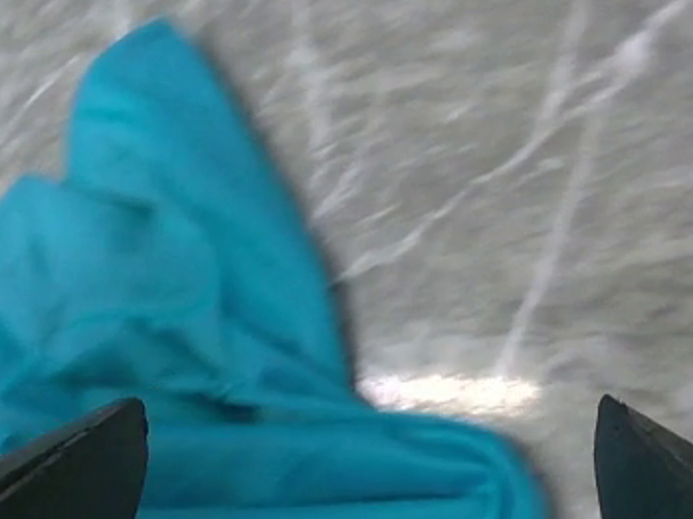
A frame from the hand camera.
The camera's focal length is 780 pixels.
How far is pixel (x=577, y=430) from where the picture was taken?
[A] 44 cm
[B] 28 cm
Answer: B
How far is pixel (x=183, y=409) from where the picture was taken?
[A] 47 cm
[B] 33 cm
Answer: B
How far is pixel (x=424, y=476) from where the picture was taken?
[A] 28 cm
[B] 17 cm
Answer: A
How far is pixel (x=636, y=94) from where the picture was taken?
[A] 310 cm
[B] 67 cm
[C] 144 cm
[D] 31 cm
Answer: D
